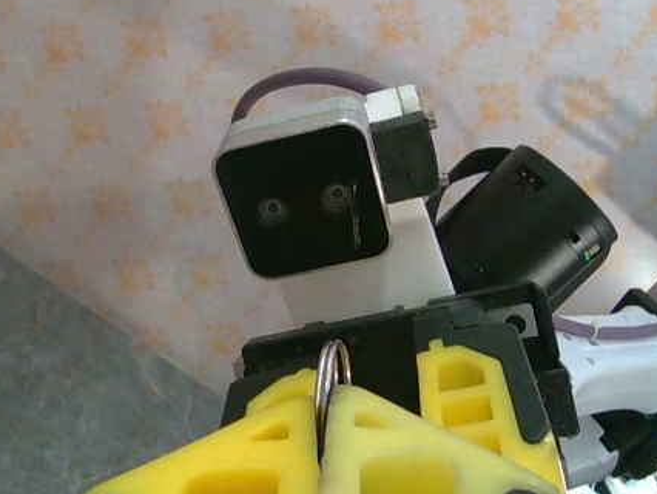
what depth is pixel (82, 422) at 57.3 centimetres
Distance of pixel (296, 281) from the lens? 18.1 centimetres
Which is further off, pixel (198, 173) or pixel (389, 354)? Pixel (198, 173)
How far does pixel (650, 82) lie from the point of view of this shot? 64.7 centimetres
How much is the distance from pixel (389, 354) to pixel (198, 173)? 57.2 centimetres
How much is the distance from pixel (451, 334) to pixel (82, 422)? 51.0 centimetres
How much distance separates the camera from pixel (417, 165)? 16.1 centimetres
